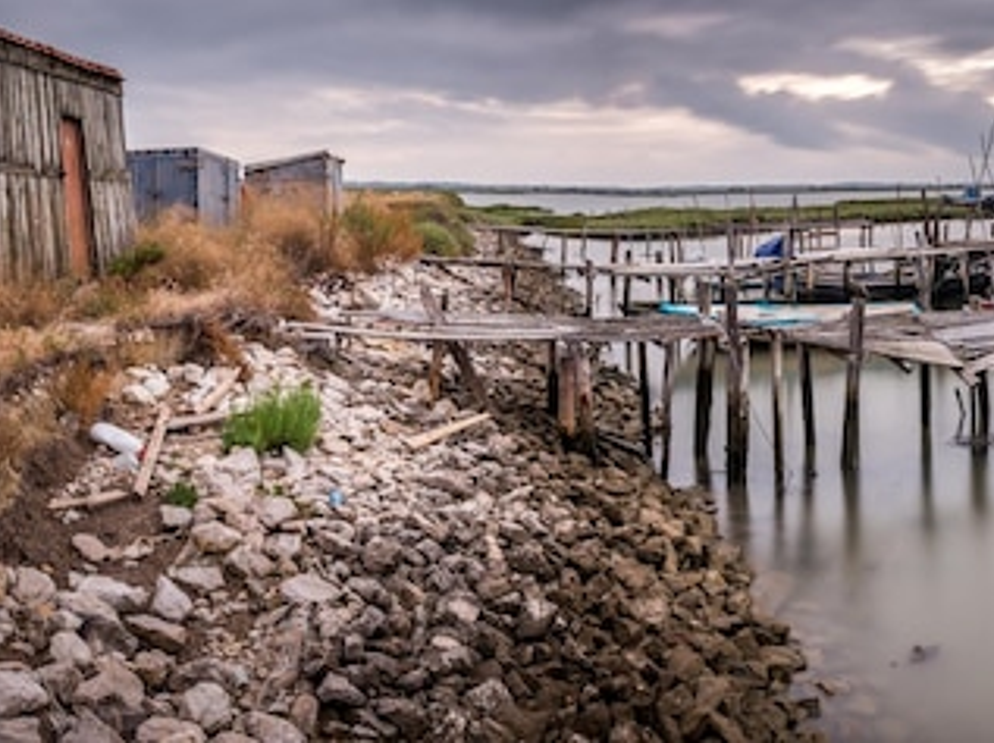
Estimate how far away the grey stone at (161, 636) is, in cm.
777.1
